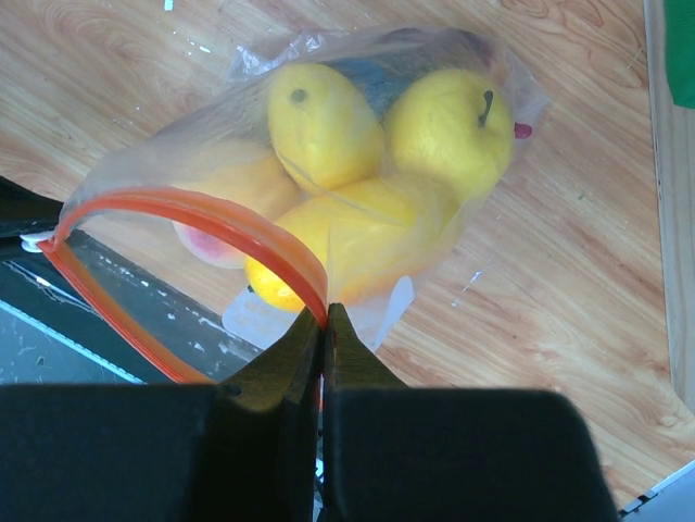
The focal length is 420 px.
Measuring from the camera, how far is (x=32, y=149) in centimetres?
38.4

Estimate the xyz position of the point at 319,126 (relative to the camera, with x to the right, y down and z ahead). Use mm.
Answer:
(-13, -69, 223)

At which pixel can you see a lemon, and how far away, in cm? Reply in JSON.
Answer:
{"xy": [320, 122], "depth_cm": 22.3}

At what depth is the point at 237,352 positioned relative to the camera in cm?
43.9

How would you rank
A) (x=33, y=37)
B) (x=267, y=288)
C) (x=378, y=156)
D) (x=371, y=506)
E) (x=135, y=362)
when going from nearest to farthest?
(x=371, y=506), (x=267, y=288), (x=378, y=156), (x=33, y=37), (x=135, y=362)

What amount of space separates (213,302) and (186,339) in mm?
58

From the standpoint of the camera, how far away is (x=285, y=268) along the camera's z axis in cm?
13.2

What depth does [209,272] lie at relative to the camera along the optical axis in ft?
1.334

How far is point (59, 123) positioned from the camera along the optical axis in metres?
0.371

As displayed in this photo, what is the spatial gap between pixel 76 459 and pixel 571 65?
36.0 cm

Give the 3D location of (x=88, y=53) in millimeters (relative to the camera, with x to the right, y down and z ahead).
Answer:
(-211, -168, 344)

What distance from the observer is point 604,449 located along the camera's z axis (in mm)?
422

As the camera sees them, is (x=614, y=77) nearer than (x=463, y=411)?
No

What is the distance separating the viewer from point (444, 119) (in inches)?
9.70

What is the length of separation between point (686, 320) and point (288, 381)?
1.225ft

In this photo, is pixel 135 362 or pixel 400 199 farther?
pixel 135 362

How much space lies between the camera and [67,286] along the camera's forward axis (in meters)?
0.434

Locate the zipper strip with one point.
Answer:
(218,212)

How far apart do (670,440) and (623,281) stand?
186mm
